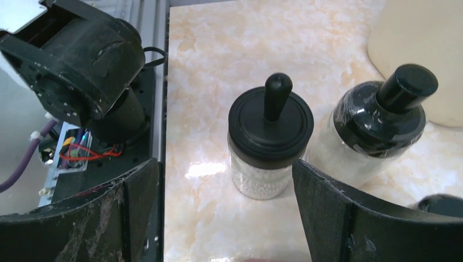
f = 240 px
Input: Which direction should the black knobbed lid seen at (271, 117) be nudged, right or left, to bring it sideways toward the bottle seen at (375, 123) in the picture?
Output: right
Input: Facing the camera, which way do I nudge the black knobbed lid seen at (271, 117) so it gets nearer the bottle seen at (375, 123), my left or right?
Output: left
